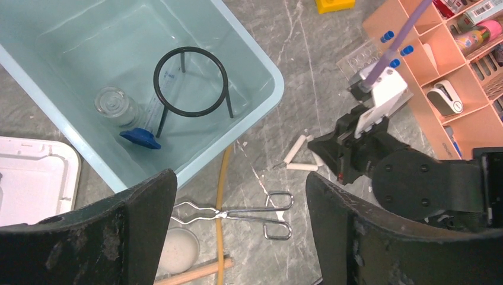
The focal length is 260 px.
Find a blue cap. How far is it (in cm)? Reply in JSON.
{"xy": [139, 136], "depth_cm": 33.9}
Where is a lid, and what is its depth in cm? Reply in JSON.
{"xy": [39, 162], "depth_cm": 34.9}
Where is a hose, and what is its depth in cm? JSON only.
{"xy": [219, 240], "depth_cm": 38.7}
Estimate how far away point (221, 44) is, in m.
0.333
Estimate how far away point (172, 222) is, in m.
0.383
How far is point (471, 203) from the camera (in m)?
0.183
